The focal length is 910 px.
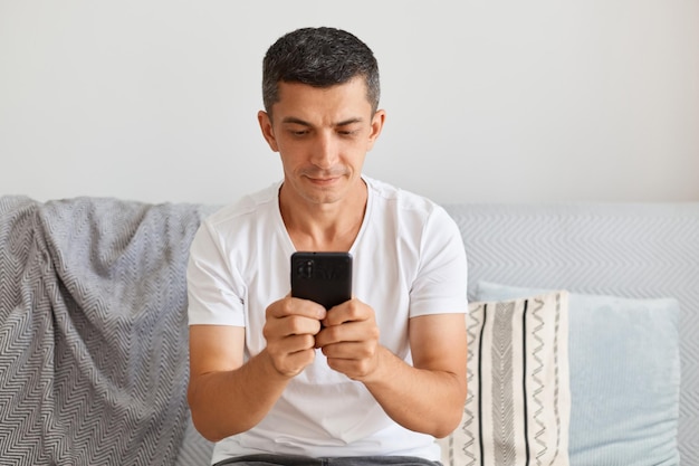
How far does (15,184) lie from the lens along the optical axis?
7.67 ft

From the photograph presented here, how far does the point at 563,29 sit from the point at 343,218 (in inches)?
39.2

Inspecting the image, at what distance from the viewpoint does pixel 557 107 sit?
87.6 inches

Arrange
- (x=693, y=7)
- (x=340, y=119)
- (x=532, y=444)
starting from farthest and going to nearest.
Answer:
(x=693, y=7), (x=532, y=444), (x=340, y=119)

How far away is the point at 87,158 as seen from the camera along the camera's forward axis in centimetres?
231

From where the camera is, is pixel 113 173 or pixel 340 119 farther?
pixel 113 173

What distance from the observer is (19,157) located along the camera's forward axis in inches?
91.5

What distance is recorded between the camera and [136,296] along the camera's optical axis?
1.97 metres

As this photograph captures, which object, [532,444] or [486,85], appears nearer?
[532,444]

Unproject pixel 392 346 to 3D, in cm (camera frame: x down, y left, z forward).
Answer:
(18, -7, 144)

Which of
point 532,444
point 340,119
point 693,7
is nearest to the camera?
point 340,119

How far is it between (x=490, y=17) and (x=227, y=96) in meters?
0.67

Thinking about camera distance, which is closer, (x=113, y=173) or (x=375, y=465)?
(x=375, y=465)

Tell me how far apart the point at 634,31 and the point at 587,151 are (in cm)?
30

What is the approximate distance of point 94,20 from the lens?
7.38 ft

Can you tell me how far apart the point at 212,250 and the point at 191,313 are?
11 centimetres

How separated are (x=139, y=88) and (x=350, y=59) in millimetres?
1078

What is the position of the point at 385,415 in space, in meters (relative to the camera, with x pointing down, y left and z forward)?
(0.29, -0.06, 1.44)

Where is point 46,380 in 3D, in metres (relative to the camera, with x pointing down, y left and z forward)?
(0.30, 0.62, 1.88)

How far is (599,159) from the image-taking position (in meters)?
2.25

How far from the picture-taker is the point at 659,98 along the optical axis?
7.22 ft

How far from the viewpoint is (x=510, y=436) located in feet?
5.82

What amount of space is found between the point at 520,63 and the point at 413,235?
91 cm
